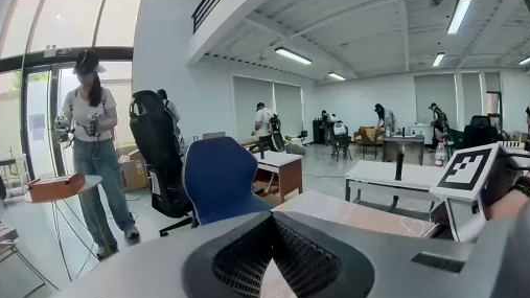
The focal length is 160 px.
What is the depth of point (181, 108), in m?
3.070
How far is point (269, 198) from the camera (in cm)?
191.3
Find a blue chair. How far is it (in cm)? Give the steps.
Position in the image: (217, 178)
Edges: (185, 191), (258, 167)
Size in the image = √((258 − 185)² + (191 − 167)²) = 77 px
Actual size ≈ 43.5 cm
Depth = focal length × actual size / size in the image = 160 × 43.5 / 77 = 90.4 cm
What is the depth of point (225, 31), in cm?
209.5
